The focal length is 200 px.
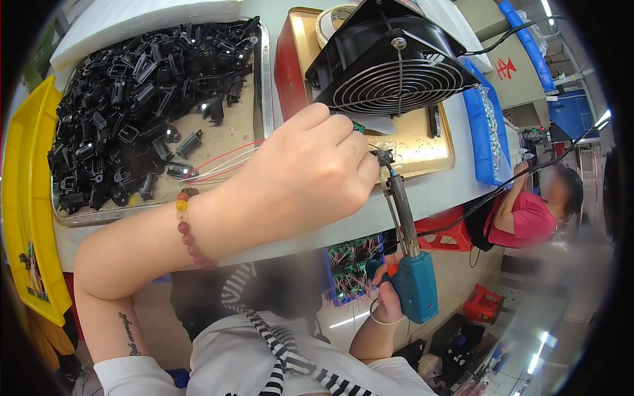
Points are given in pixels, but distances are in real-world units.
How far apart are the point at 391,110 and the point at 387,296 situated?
0.207 meters

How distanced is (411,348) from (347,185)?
2.231 metres

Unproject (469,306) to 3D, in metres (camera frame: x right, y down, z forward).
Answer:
(2.100, 1.463, 1.749)

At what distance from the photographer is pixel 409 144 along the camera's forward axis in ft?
0.740

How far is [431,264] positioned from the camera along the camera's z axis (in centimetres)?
16.4

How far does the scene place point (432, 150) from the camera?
24.2cm

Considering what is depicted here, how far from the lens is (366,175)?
0.123 metres

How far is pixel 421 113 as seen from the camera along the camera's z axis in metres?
0.239

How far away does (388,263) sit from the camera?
0.720ft

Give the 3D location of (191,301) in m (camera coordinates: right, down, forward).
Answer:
(-0.243, 0.218, 0.324)

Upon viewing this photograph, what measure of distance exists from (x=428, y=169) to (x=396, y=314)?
190mm

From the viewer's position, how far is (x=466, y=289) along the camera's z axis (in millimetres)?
1774

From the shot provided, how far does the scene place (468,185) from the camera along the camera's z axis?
0.378m

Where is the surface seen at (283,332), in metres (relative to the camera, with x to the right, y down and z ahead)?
(-0.042, 0.219, 0.268)

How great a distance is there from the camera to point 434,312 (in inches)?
6.37
